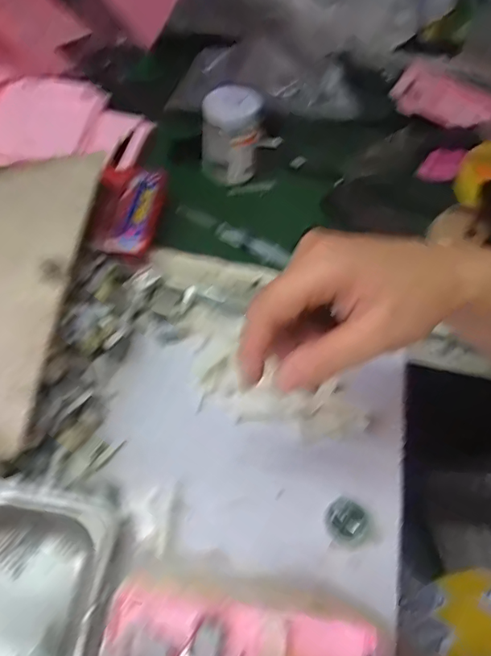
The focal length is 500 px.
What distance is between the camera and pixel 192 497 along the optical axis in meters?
0.384

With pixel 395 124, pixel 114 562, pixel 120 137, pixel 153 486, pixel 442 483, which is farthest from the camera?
pixel 442 483

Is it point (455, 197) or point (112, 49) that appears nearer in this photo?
point (455, 197)

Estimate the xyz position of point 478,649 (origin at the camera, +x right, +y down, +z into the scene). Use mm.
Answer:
(182, 252, 390)

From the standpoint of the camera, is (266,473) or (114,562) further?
(266,473)

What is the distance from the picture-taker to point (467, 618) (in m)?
0.420

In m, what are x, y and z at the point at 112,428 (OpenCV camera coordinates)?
(-0.112, 0.084, 0.417)

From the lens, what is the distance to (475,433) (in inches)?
35.23

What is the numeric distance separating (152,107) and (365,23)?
467 mm

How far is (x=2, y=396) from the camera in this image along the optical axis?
13.72 inches

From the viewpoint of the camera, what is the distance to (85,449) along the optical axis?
15.36 inches

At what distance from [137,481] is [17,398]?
111 millimetres

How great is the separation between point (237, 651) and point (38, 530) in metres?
0.169

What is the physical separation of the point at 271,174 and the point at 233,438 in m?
0.369

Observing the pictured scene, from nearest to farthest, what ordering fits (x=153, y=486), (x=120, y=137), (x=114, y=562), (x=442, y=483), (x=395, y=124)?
1. (x=114, y=562)
2. (x=153, y=486)
3. (x=120, y=137)
4. (x=395, y=124)
5. (x=442, y=483)

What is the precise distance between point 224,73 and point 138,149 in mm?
277

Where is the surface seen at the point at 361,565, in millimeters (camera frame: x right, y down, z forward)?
(83, 171, 359)

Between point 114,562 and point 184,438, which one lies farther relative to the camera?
point 184,438

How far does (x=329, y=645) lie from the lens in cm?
30.1

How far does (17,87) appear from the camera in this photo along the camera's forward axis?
61.2 centimetres

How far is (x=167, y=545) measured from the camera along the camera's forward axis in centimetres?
35.2

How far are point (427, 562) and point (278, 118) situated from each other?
0.848 m

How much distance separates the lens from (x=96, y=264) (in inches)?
18.16
